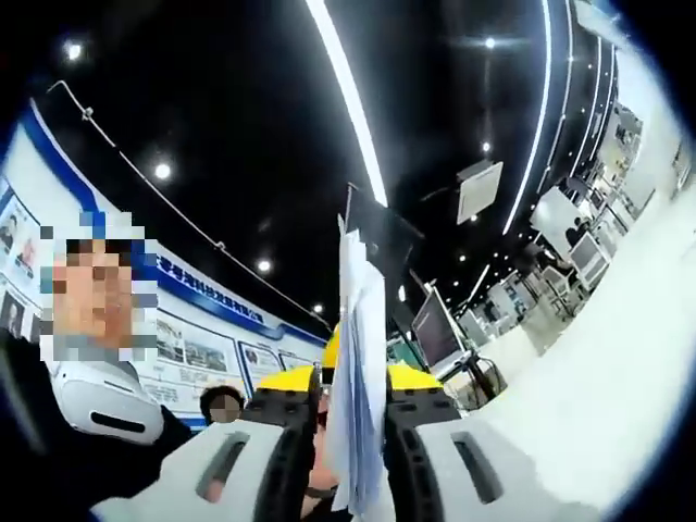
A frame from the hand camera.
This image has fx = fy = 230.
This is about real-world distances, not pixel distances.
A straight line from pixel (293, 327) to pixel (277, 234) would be 1.69 metres long.
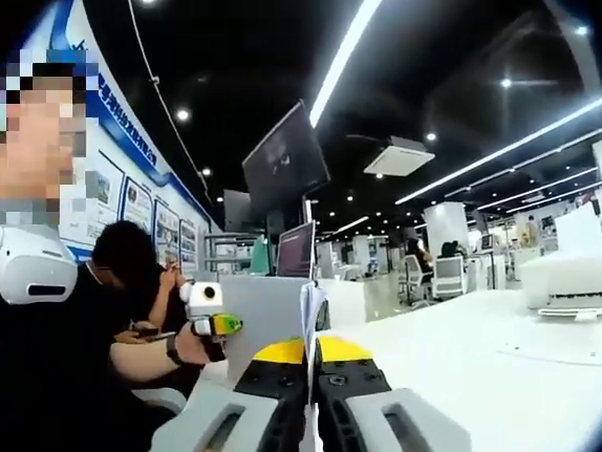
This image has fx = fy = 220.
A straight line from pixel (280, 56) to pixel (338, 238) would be 4.40 metres long.
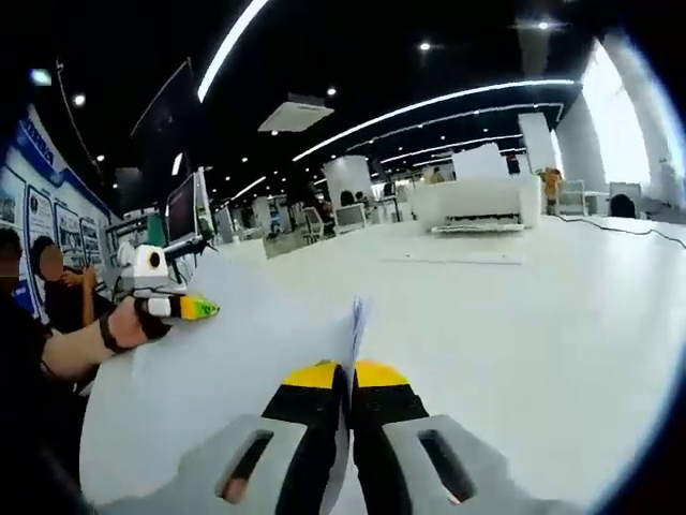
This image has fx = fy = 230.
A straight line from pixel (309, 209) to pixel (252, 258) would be 1.92 metres long.
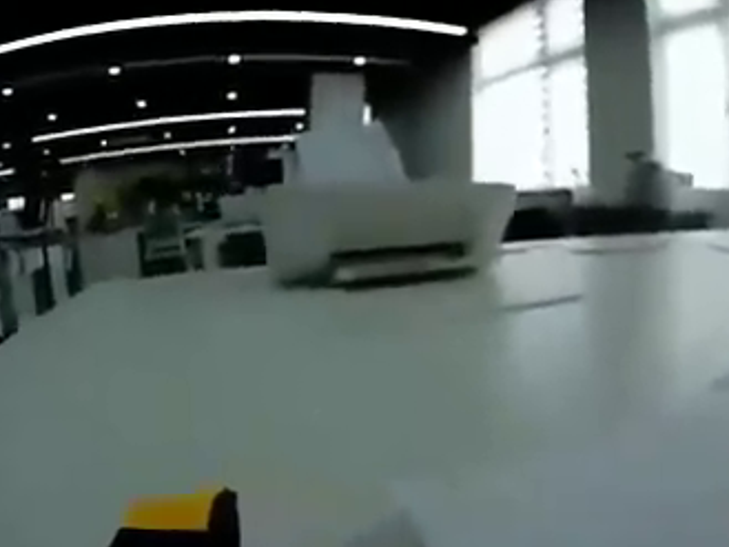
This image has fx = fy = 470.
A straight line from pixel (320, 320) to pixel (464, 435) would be 0.28 metres long.
